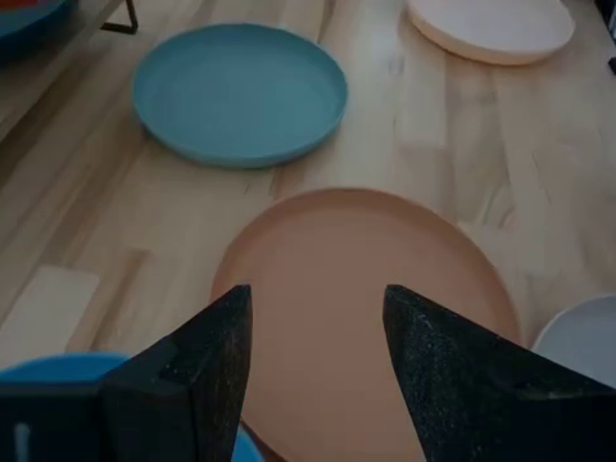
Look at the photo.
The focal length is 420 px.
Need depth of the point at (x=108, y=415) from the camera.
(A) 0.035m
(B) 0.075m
(A) 0.035m
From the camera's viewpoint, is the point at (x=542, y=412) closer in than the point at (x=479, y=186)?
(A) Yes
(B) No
(A) Yes
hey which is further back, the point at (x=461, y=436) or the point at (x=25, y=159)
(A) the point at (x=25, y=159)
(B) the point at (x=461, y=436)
(A) the point at (x=25, y=159)
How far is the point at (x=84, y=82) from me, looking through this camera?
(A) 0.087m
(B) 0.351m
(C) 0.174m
(B) 0.351m
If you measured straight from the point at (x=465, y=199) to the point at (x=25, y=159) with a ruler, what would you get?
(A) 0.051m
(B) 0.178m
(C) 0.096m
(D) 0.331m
(D) 0.331m
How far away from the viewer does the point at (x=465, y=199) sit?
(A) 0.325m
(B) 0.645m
(A) 0.325m
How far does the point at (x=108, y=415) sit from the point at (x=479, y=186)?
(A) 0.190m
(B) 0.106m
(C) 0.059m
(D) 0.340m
(D) 0.340m
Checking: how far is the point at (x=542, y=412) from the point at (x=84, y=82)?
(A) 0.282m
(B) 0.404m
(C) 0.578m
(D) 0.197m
(B) 0.404m
